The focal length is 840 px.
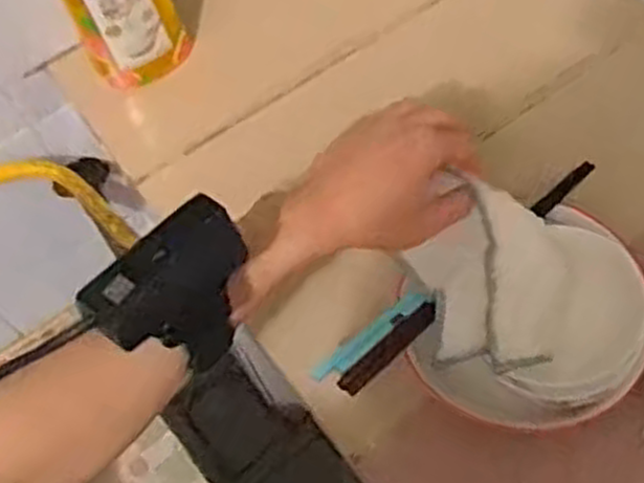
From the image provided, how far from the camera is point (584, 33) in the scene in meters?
0.764

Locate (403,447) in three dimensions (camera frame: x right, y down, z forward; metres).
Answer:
(0.060, 0.148, 0.584)

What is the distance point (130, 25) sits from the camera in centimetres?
71.1

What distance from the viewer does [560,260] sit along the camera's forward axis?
1.760ft

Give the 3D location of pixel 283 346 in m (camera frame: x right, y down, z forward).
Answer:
(-0.026, 0.081, 0.646)

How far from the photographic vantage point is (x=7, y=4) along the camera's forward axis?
74.1 centimetres

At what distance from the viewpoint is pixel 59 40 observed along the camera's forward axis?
794mm

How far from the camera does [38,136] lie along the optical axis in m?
0.854

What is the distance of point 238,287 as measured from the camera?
1.373ft

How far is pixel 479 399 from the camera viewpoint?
0.537 metres

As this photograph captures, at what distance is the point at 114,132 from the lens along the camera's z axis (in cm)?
82.3

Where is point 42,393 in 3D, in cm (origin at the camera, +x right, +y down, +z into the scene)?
(-11.3, 6.4, 36.3)
